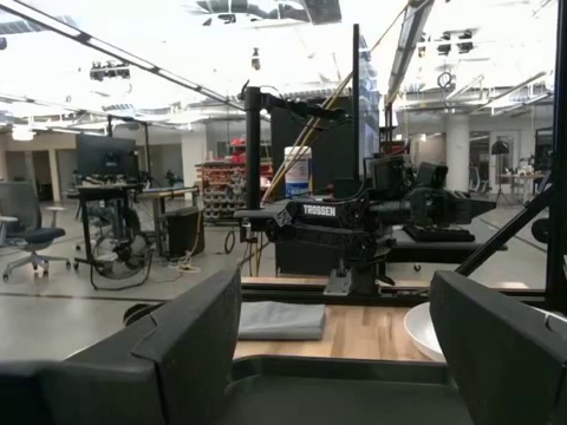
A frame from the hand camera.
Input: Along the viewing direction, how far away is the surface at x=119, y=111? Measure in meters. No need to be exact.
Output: 5.51 meters.
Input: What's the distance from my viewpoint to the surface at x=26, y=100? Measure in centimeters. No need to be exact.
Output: 537 centimeters.
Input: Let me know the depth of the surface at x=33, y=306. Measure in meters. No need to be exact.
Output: 3.29 meters.
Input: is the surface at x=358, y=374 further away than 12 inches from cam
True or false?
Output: True.
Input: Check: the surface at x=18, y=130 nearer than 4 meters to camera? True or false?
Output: False.
